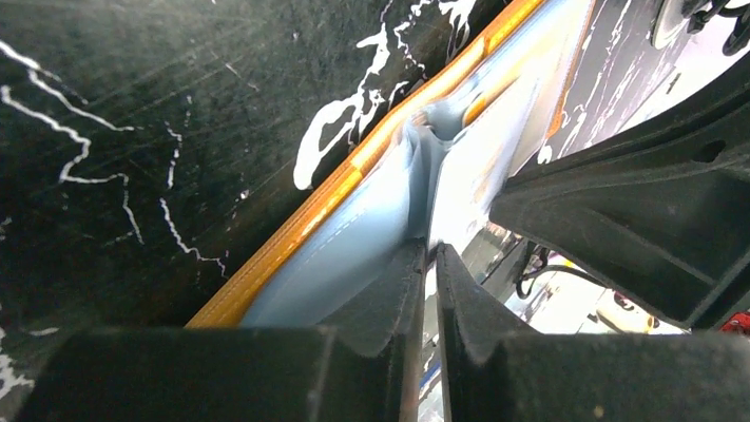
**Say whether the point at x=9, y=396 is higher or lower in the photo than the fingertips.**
Lower

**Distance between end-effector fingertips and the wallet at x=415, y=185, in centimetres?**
Roughly 3.4 centimetres

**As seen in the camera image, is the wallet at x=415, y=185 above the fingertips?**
Yes

